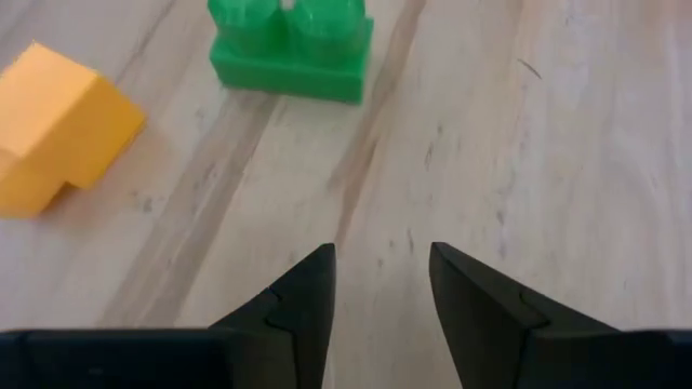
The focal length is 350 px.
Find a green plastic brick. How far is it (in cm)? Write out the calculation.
Location: (294, 50)
Edges: (211, 51), (369, 51)
Size in the image = 369 - 211 = 158 px
True size ≈ 6.3 cm
Depth = focal length * true size / size in the image = 350 * 6.3 / 158 = 14.0 cm
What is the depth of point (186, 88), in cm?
15.6
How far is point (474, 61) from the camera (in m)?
0.16
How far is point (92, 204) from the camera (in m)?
0.14
